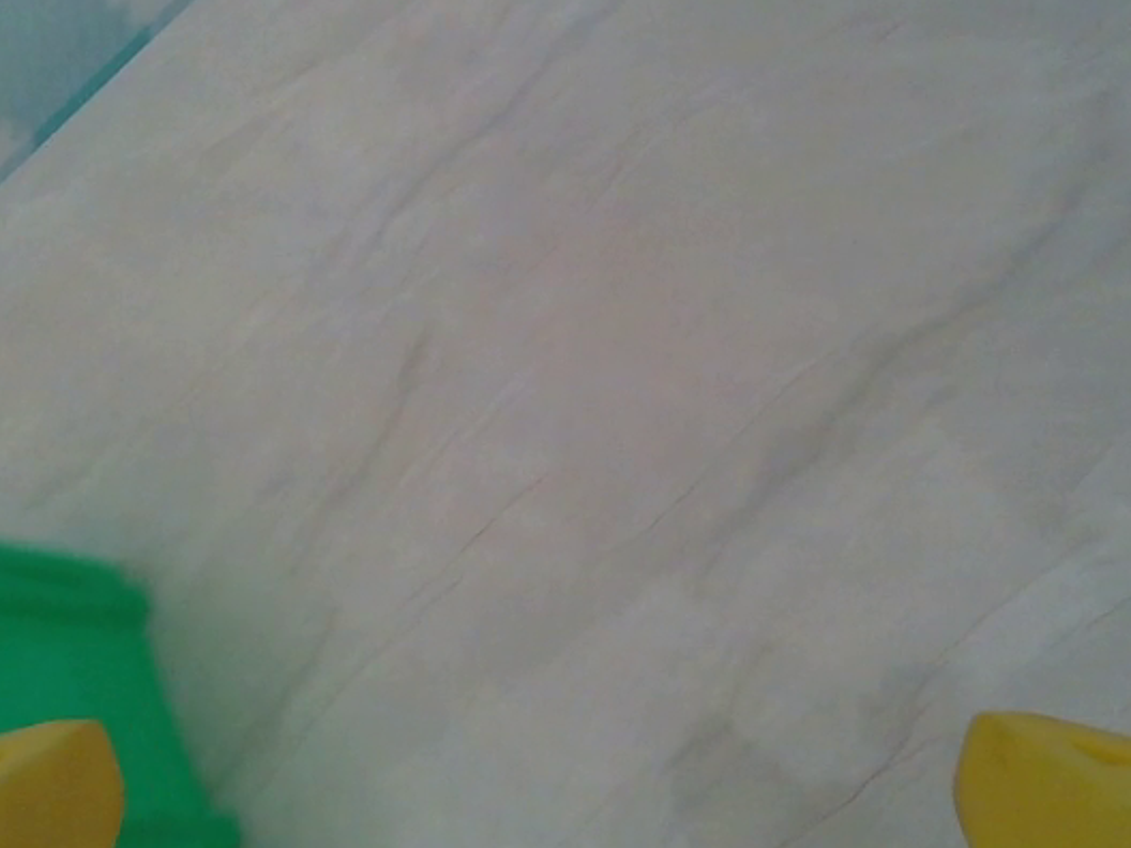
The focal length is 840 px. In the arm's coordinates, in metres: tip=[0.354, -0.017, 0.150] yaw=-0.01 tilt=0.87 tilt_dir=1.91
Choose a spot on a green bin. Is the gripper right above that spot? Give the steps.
Green bin: pixel (20, 658)
Where the gripper would land: (741, 751)
Gap right in the image ≈ -0.192 m
Gap up in the image ≈ 0.027 m
Image right, in the arm's axes = (cos(yaw), sin(yaw)) = (cos(-0.01), sin(-0.01)) = (1.000, -0.010)
Image up, in the arm's axes = (-sin(yaw), cos(yaw)) = (0.010, 1.000)
Move = gap right * image right + gap up * image up = -0.192 * (1.000, -0.010) + 0.027 * (0.010, 1.000) = (-0.192, 0.029) m
Goal = tip + move = (0.354, -0.017) + (-0.192, 0.029) = (0.162, 0.012) m
Distance to move = sqrt((-0.192)^2 + 0.029^2) = 0.194 m
Lined up (within 0.02 m)? 0.194 >= 0.02, so no
